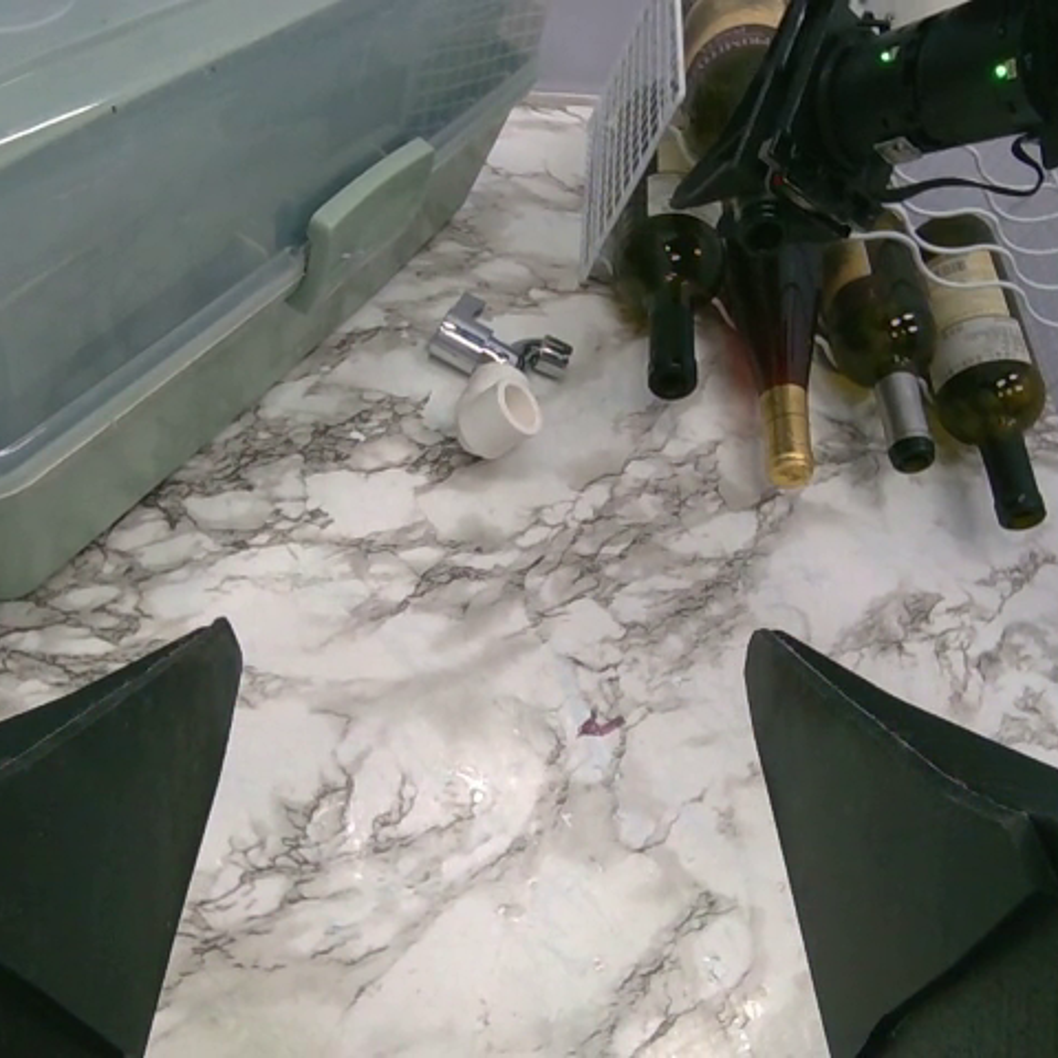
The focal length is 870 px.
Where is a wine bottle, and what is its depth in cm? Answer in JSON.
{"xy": [671, 252], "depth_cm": 54.9}
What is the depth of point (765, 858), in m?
0.43
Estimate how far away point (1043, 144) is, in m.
0.35
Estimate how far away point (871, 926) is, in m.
0.10
